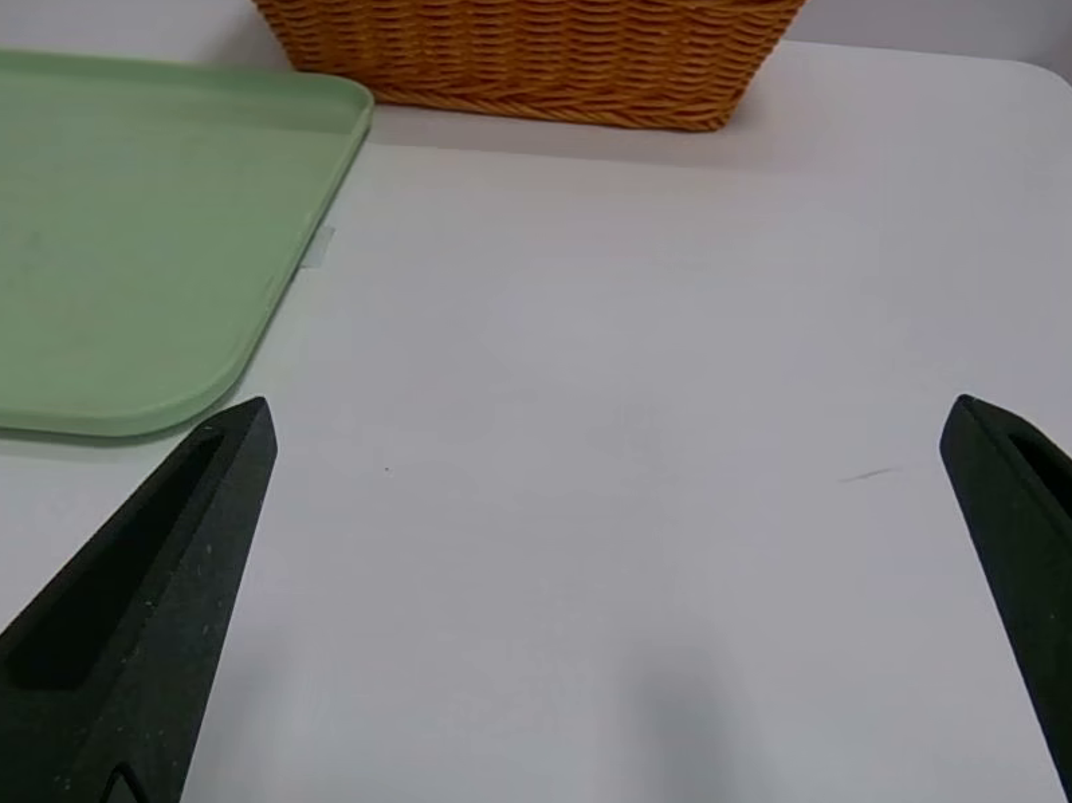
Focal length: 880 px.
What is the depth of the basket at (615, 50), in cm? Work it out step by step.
Real size ≈ 23.5 cm
Opposite edges: (287, 52), (768, 52)
Apparent size = 768 - 287 = 481 px
Depth = focal length × real size / apparent size = 880 × 23.5 / 481 = 43.0 cm
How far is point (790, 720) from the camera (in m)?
0.20
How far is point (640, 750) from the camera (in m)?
0.19
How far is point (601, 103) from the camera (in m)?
0.44
